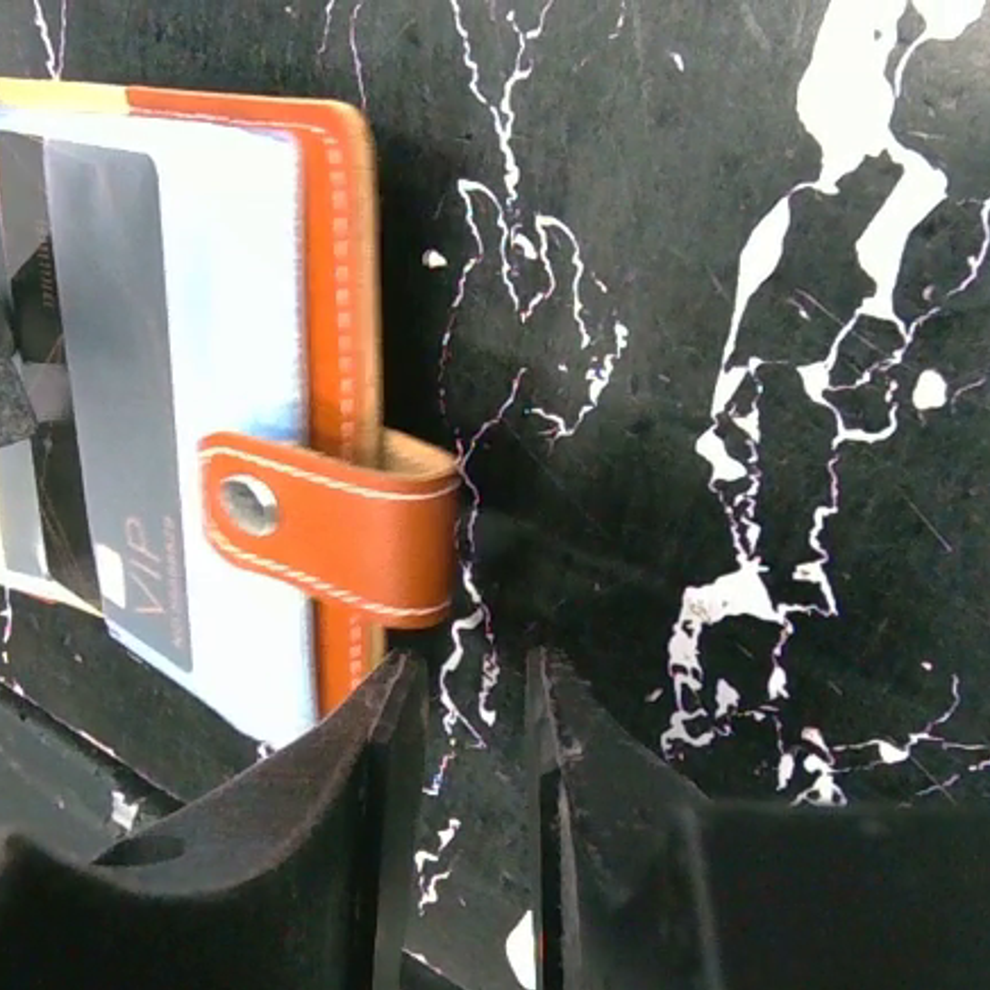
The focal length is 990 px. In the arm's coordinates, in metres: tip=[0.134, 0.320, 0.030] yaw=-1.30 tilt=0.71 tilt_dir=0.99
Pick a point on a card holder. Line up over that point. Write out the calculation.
Card holder: at (303, 550)
Going straight down, the gripper lands at: (521, 631)
Gap right in the image ≈ -0.022 m
Gap up in the image ≈ 0.019 m
Image right, in the arm's axes = (cos(yaw), sin(yaw)) = (cos(-1.30), sin(-1.30)) = (0.267, -0.964)
Image up, in the arm's axes = (-sin(yaw), cos(yaw)) = (0.964, 0.267)
Move = gap right × image right + gap up × image up = -0.022 × (0.267, -0.964) + 0.019 × (0.964, 0.267) = (0.012, 0.026) m
Target = tip + move = (0.134, 0.320) + (0.012, 0.026) = (0.146, 0.346) m
Distance to move = √(0.012² + 0.026²) = 0.029 m
Lined up before moving (within 0.02 m)? 0.029 ≥ 0.02, so no
